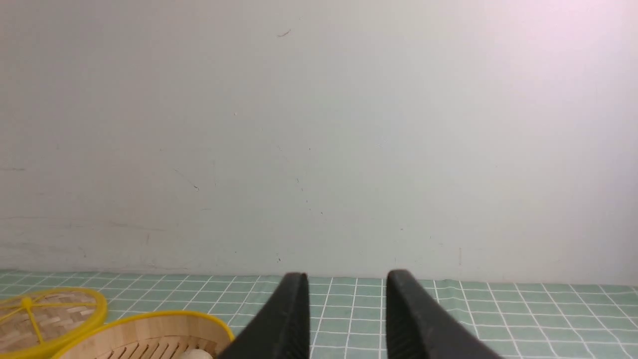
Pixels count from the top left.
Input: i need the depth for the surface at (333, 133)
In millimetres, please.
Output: approx. 780 mm
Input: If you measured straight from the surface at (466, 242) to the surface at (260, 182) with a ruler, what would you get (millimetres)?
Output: approx. 388 mm
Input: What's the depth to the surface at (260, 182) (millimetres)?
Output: approx. 830 mm
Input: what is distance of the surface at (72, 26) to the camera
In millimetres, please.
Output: approx. 781 mm
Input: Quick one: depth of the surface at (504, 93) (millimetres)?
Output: approx. 723 mm
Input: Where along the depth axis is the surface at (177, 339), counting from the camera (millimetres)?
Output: approx. 638 mm
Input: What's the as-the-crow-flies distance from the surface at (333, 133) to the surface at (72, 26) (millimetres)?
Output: approx. 486 mm
